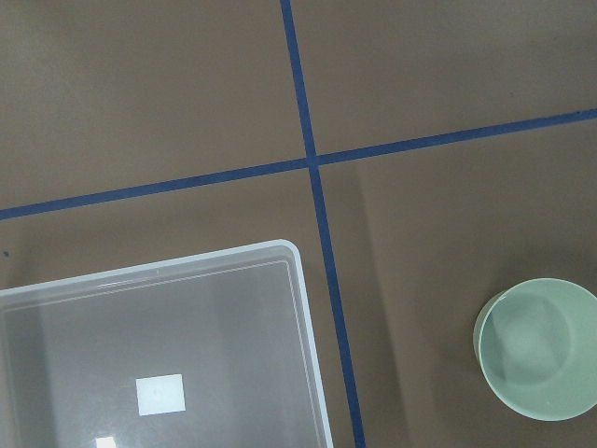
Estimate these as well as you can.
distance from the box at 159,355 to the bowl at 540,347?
36.1 cm
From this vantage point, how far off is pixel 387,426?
40.7 cm
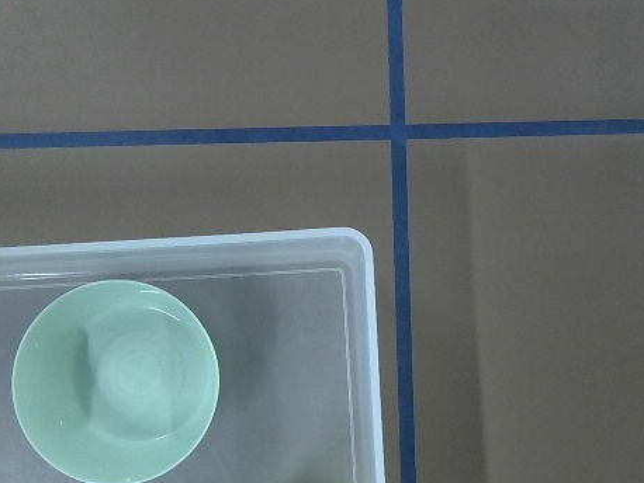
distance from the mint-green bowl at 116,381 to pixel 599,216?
33.3 cm
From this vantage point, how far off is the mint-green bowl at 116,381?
42.7 cm
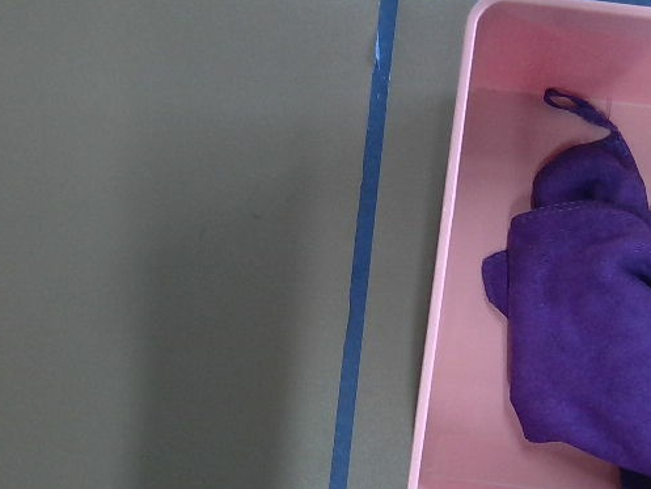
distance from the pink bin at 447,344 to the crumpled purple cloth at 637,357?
10.0 cm
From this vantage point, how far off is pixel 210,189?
35.8 cm
